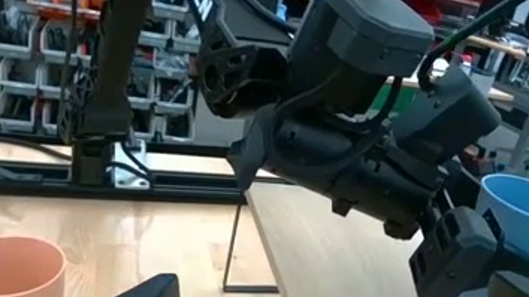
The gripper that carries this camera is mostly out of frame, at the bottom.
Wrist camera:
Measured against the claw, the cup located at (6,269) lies left.
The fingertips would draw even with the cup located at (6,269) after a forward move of 9.4 in.
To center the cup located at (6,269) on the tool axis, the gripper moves 9.1 in to the left and 4.7 in down.
